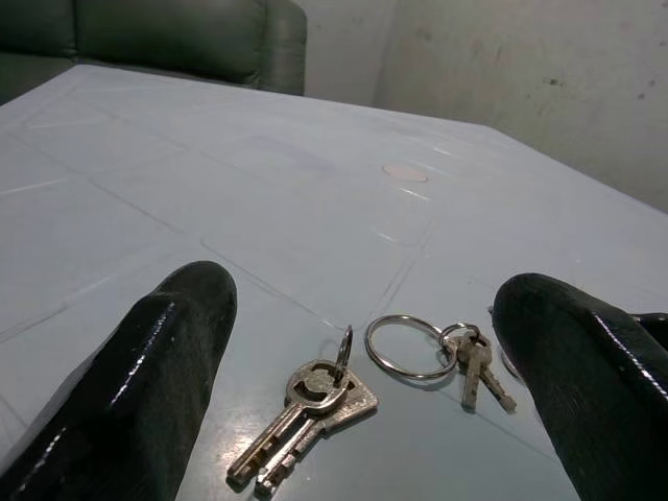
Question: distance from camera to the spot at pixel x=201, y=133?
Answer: 17.6 in.

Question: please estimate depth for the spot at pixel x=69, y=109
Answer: Approximately 16.9 in.

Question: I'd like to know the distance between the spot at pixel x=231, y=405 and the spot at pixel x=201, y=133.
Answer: It's about 14.4 in.

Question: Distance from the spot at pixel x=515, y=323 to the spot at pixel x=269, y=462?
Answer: About 3.4 in, straight-line.

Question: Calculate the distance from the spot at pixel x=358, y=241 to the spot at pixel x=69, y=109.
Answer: Somewhere around 13.9 in.

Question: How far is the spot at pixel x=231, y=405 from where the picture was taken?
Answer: I'd say 5.8 in.

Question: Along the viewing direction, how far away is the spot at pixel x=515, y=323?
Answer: Maybe 3.8 in.

